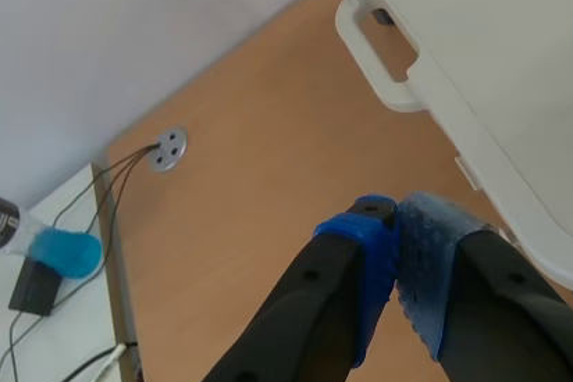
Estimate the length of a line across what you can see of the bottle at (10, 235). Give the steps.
Real span ≈ 5.7 cm
Edge pixels: (4, 251), (22, 209)
Span in pixels = √((22 - 4)² + (251 - 209)²) = 46 px
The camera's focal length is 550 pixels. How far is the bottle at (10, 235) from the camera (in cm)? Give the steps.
Depth = focal length × real span / span in pixels = 550 × 5.7 / 46 = 68.2 cm
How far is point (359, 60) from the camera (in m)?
0.444
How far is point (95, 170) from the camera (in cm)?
89.1
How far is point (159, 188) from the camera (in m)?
0.807
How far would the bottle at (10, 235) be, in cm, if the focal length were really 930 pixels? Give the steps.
Depth = focal length × real span / span in pixels = 930 × 5.7 / 46 = 115.2 cm
